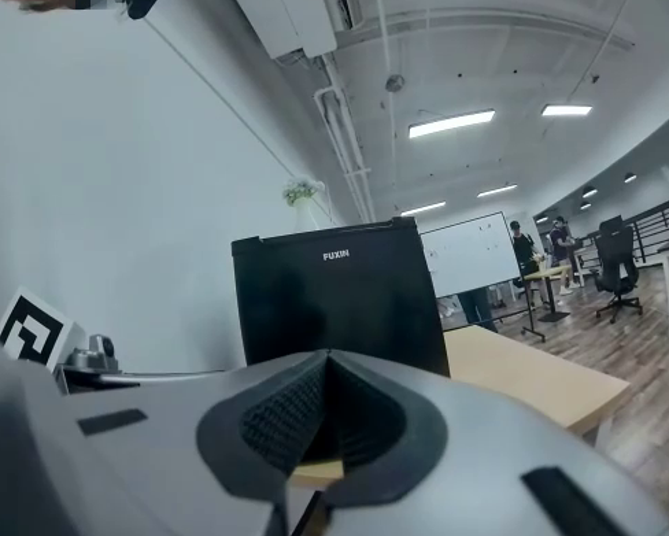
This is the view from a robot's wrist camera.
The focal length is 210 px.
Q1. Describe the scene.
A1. A gripper points towards a black, fridge-like box beside a pale wall, with a light wooden tabletop nearby. Behind it is a large open room with a whiteboard, a black office chair, a few people and a wood-look floor. Bright strip lights hang from the white ceiling.

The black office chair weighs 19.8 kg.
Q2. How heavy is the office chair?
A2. The office chair weighs 19.8 kg.

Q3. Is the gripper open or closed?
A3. It looks partly open, with a gap visible between its jaws.

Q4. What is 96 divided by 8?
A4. It's 12.

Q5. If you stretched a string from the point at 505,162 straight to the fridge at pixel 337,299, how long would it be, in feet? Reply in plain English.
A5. Taking depth into account, the point at 505,162 and the fridge at pixel 337,299 are 21.5 feet apart.

